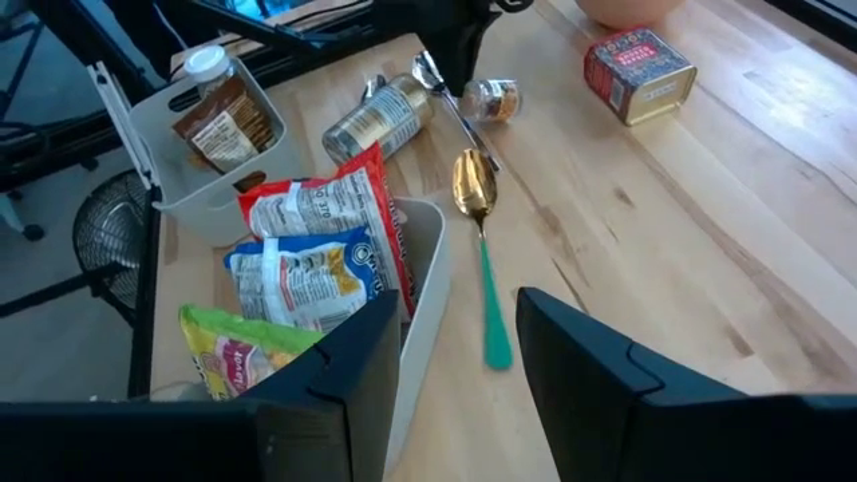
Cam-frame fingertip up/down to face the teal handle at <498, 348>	down
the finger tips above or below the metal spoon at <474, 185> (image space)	below
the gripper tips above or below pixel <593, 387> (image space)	above
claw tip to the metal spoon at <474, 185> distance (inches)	12
